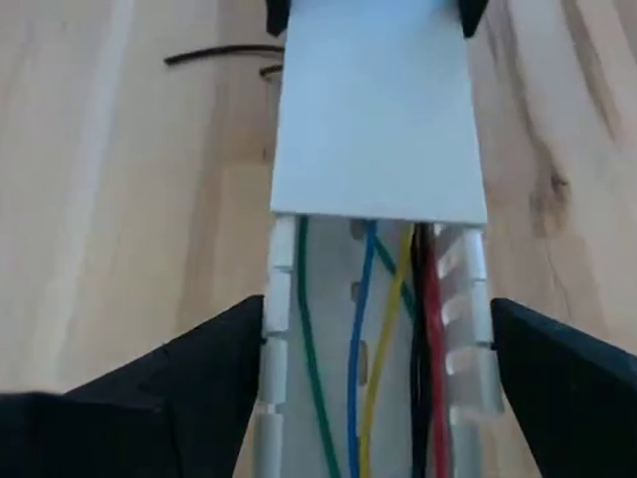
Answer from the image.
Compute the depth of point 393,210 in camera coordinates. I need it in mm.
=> 99 millimeters
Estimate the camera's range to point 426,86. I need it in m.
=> 0.11 meters
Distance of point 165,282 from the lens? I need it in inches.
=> 6 inches
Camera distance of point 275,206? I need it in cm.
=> 10 centimeters
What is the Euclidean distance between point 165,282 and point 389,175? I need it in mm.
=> 96 millimeters
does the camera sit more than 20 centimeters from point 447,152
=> no
